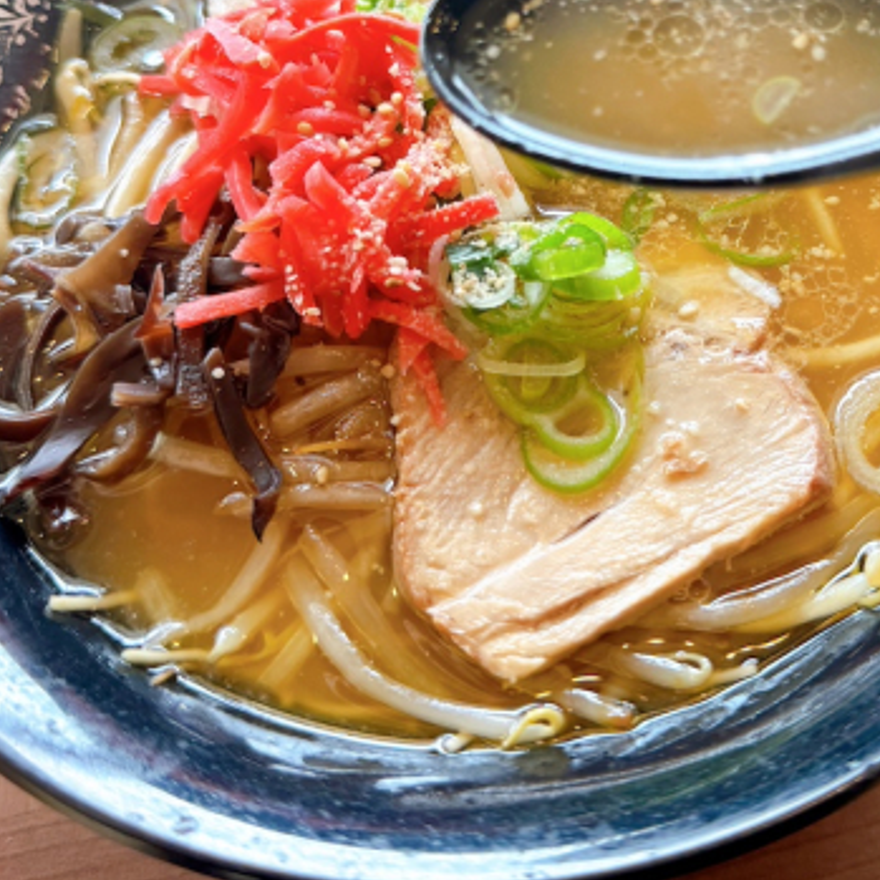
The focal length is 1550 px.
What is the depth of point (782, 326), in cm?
24.7
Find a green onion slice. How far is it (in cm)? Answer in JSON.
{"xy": [588, 467], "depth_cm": 23.1}
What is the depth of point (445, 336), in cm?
23.0
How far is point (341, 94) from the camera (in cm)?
24.0
